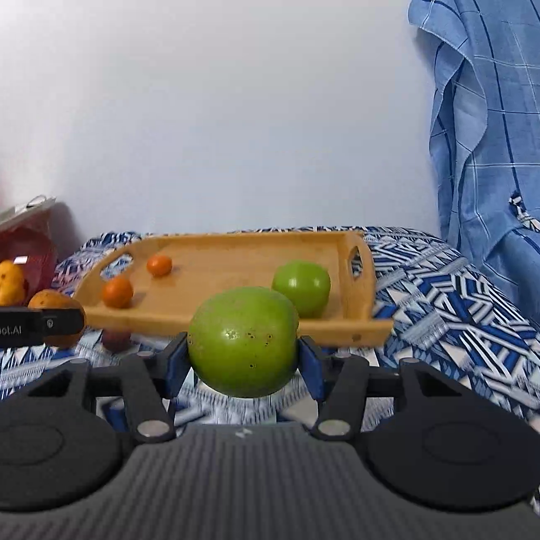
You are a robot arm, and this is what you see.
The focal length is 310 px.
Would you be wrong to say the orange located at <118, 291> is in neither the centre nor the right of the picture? no
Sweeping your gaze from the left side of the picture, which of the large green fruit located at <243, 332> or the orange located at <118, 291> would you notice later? the large green fruit
